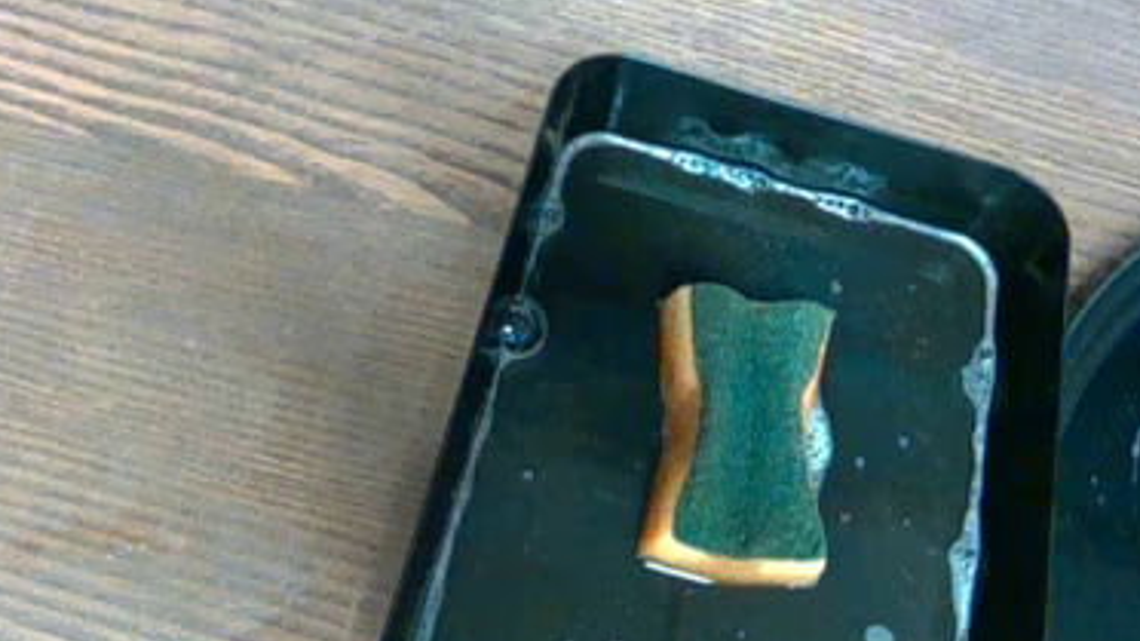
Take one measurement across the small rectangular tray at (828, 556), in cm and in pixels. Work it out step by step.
Physical size: about 19.1 cm
Opposite edges: (441, 460), (1039, 609)
Size in the image = sqrt((1039 - 441)^2 + (609 - 460)^2) = 616 px
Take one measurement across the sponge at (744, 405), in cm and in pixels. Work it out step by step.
Physical size: about 9.1 cm
Opposite edges: (730, 584), (753, 303)
Size in the image = sqrt((753 - 730)^2 + (584 - 303)^2) = 282 px
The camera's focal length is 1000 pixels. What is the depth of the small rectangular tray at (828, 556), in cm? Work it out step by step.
Depth = focal length * physical size / size in the image = 1000 * 19.1 / 616 = 31.0 cm
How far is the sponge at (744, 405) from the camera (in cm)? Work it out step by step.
Depth = focal length * physical size / size in the image = 1000 * 9.1 / 282 = 32.3 cm
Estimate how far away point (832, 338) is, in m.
0.354
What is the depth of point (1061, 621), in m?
0.329
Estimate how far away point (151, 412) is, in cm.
31.6
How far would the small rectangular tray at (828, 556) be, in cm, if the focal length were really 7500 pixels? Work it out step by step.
Depth = focal length * physical size / size in the image = 7500 * 19.1 / 616 = 232.5 cm
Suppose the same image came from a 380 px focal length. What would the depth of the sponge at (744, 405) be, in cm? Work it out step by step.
Depth = focal length * physical size / size in the image = 380 * 9.1 / 282 = 12.3 cm
